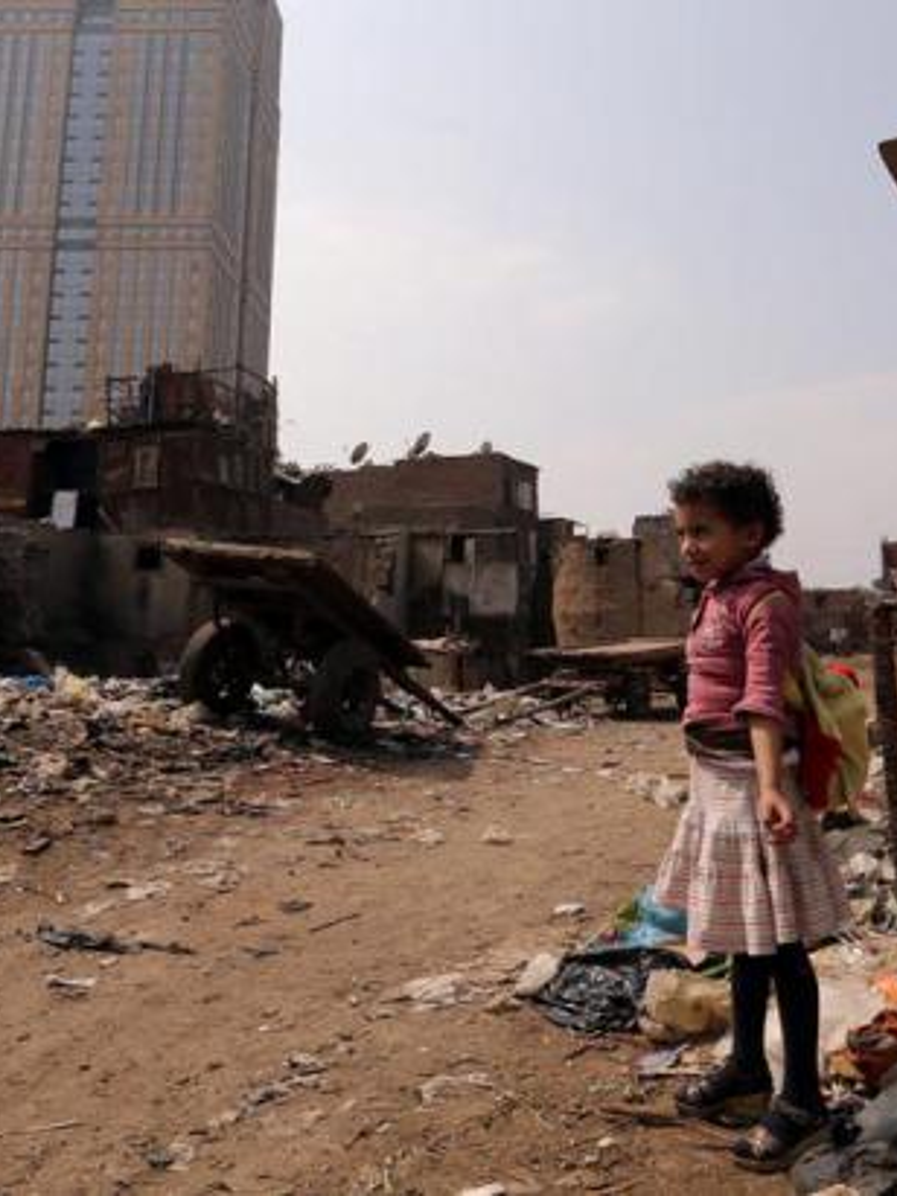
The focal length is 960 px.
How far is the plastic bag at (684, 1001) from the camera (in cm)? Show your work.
Opposite edges: (640, 1005), (729, 1005)
Physical span ≈ 28.8 cm
Apparent span = 729 − 640 = 89 px
Depth = focal length × physical span ÷ apparent span = 960 × 28.8 ÷ 89 = 310.7 cm
